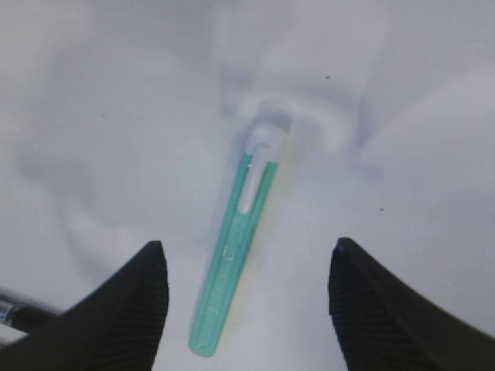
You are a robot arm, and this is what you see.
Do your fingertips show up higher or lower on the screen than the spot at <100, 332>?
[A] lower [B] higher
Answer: B
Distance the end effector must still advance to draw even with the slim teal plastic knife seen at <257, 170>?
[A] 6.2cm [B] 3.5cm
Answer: B
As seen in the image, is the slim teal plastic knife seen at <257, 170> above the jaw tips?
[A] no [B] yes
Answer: B
